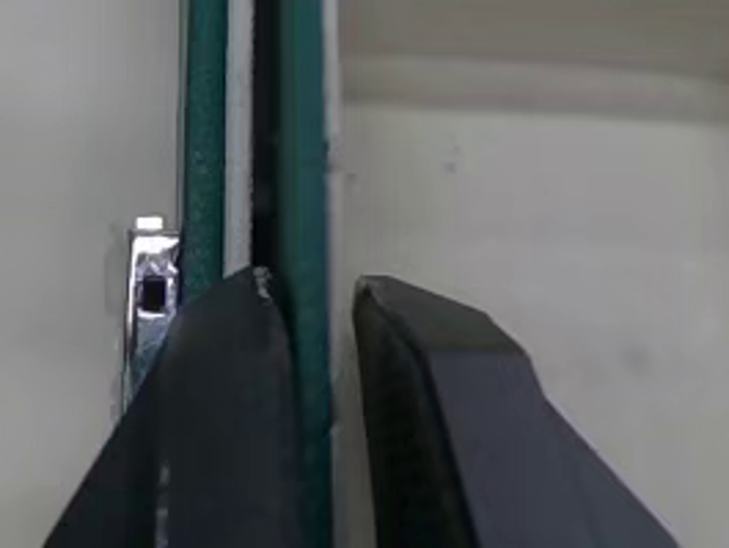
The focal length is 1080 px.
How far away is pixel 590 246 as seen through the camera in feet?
0.391

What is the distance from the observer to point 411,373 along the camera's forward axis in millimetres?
76

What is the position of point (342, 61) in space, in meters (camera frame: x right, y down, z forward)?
(-0.003, -0.023, 0.119)

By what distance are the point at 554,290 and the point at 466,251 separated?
0.033 feet

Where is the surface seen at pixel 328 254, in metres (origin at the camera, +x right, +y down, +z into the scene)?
(-0.003, -0.002, 0.095)

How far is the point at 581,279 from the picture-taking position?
0.386ft

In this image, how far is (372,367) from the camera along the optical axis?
0.086 m

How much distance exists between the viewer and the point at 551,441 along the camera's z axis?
0.072m

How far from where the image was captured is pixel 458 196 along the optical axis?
0.117 metres

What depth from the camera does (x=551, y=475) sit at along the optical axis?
6.9cm

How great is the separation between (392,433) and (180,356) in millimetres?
16

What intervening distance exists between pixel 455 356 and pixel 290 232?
2.5 centimetres

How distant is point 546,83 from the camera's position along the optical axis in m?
0.124

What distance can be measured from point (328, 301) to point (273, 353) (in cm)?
1.6

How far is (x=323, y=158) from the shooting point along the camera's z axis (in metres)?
0.099

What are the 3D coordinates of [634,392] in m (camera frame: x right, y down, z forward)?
(0.027, 0.012, 0.114)

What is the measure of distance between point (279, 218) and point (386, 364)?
0.91 inches

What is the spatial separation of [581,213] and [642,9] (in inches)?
0.89
